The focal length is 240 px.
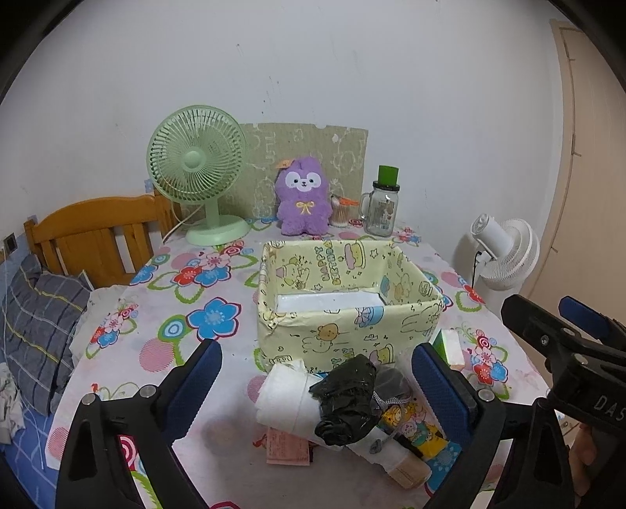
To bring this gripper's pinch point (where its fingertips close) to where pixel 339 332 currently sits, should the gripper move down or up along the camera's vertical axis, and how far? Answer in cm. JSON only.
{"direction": "down", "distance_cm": 2.0}

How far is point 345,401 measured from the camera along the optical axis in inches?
6.91

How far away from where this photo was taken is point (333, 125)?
1.923 ft

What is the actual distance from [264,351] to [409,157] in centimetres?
70.5

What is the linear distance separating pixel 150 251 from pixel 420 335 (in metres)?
0.818

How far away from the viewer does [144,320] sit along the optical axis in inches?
12.02

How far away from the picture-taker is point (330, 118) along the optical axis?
0.574 metres

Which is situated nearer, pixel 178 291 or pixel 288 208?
pixel 178 291

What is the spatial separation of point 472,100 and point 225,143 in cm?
81.5

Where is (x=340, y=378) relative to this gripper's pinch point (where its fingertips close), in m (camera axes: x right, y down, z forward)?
(0.023, 0.060, 0.074)

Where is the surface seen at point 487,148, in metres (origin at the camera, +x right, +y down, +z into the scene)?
(0.643, -0.467, 0.637)

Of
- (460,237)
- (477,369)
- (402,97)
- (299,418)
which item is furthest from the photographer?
(460,237)

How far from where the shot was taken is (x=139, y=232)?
627mm

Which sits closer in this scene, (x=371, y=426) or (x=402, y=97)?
(x=371, y=426)

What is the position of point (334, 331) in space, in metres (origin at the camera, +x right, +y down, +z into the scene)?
(0.018, 0.054, 0.218)

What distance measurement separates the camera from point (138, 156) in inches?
20.70

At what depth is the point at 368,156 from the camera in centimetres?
64.4

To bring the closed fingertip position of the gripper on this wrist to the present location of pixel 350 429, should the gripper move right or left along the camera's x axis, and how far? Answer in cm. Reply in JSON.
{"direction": "right", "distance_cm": 2.7}

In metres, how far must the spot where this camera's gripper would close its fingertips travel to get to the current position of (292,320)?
0.076

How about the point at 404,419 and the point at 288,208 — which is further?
the point at 288,208

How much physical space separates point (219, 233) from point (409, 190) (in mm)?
588

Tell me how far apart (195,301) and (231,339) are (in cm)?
11.2

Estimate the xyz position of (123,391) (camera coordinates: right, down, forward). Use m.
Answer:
(-0.237, 0.145, 0.198)

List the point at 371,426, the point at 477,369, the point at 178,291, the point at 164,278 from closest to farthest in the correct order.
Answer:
the point at 371,426, the point at 477,369, the point at 178,291, the point at 164,278

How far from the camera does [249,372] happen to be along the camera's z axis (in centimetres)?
26.0

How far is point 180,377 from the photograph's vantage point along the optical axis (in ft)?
0.241

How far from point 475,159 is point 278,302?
842 millimetres
